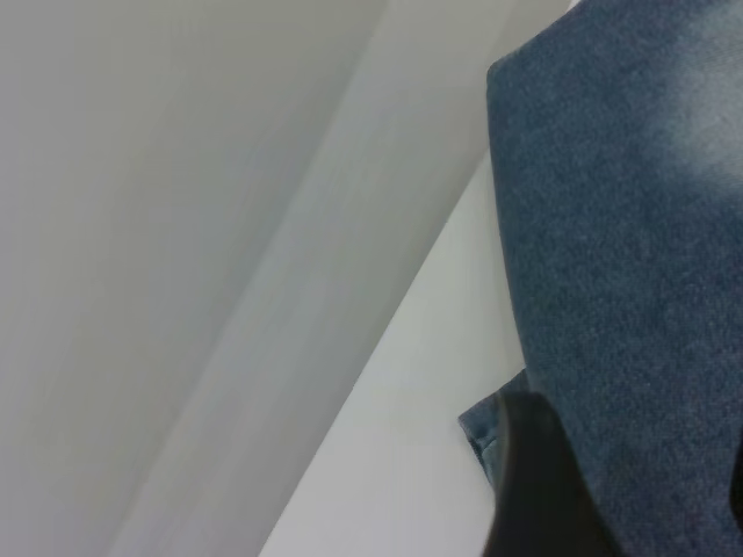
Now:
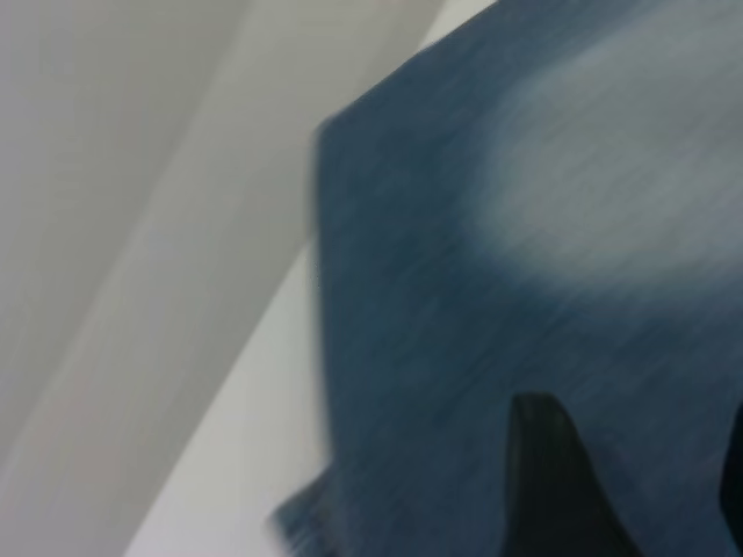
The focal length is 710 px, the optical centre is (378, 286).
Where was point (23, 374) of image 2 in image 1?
[205, 309]
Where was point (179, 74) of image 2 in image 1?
[345, 28]
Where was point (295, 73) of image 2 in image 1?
[450, 24]
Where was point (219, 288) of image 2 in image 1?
[380, 229]
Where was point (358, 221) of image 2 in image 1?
[538, 151]
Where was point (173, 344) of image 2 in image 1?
[338, 281]
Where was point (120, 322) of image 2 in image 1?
[288, 262]
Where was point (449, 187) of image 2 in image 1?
[633, 114]
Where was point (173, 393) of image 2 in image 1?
[340, 327]
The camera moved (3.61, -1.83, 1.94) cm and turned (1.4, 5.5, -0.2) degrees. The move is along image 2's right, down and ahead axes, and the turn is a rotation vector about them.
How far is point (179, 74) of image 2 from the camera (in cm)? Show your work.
Same point in image 1: (345, 28)
Lens distortion: small
Without the rotation = (345, 28) rotated by (-1.4, -5.5, 0.2) degrees = (278, 45)
Parallax in x = 278 - 179 = 99 px
Pixels from centre = 278 - 378 = -100 px
Depth = (focal length * move right - pixels from centre * move ahead) / parallax = (710 * 3.61 - (-100) * 1.94) / 99 = (2563.1 - (-194)) / 99 = 2757.1 / 99 = 27.8 cm
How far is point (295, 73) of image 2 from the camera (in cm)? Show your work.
Same point in image 1: (450, 24)
Lens distortion: small
Without the rotation = (450, 24) rotated by (-1.4, -5.5, 0.2) degrees = (382, 45)
Parallax in x = 382 - 295 = 87 px
Pixels from centre = 382 - 378 = 4 px
Depth = (focal length * move right - pixels from centre * move ahead) / parallax = (710 * 3.61 - 4 * 1.94) / 87 = (2563.1 - 7.76) / 87 = 2555.34 / 87 = 29.4 cm
